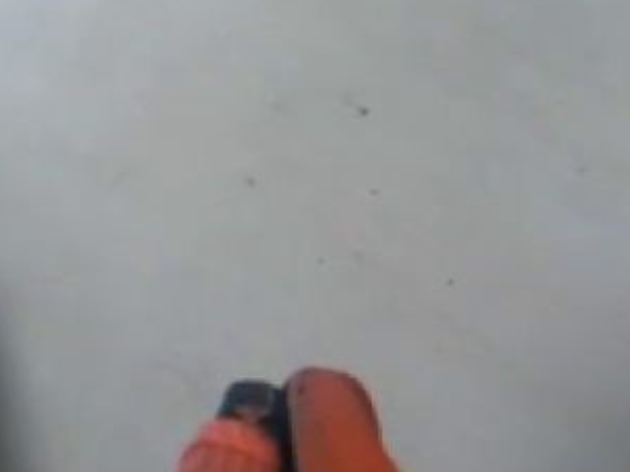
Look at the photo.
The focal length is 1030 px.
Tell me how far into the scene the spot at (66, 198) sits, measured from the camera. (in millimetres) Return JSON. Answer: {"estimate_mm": 192}
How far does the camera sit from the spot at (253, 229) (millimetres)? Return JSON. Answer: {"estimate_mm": 184}
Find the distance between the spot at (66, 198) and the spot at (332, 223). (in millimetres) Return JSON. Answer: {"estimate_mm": 51}
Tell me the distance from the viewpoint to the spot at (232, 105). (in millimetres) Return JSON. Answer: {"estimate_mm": 183}
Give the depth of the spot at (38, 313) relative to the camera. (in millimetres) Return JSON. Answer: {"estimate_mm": 195}
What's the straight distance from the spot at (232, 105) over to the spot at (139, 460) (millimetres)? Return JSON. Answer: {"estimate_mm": 68}
